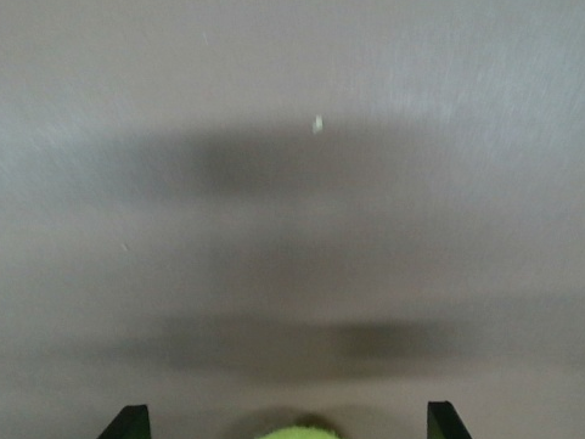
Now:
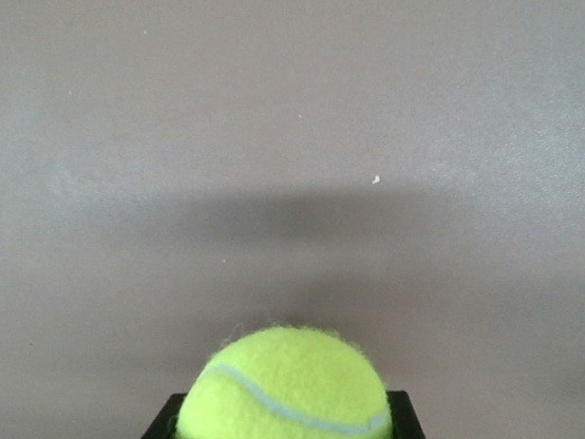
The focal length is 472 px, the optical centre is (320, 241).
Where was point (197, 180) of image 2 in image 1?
[77, 134]
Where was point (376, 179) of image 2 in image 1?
[318, 120]
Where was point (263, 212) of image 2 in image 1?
[170, 173]
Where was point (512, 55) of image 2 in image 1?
out of view
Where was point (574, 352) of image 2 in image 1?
[581, 333]
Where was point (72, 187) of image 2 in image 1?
out of view
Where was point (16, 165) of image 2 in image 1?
out of view
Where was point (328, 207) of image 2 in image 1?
[258, 162]
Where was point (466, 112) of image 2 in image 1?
[438, 20]
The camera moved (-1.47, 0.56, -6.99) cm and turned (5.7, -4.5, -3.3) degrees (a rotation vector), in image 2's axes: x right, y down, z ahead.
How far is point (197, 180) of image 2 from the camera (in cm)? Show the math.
In image 1: (77, 134)
Lens distortion: small
Without the rotation = (77, 134) rotated by (-5.7, 4.5, 3.3) degrees = (131, 173)
Disparity in x = 131 - 197 = -66 px
Pixels from centre = 131 - 320 = -189 px
Depth = (focal length * move right - pixels from centre * move ahead) / disparity = (472 * (-1.47) - (-189) * (-6.99)) / (-66) = (-693.84 - 1321.11) / (-66) = -2014.95 / (-66) = 30.5 cm
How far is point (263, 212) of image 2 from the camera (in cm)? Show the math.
In image 1: (170, 173)
Lens distortion: small
Without the rotation = (170, 173) rotated by (-5.7, 4.5, 3.3) degrees = (214, 214)
Disparity in x = 214 - 263 = -49 px
Pixels from centre = 214 - 320 = -106 px
Depth = (focal length * move right - pixels from centre * move ahead) / disparity = (472 * (-1.47) - (-106) * (-6.99)) / (-49) = (-693.84 - 740.94) / (-49) = -1434.78 / (-49) = 29.3 cm
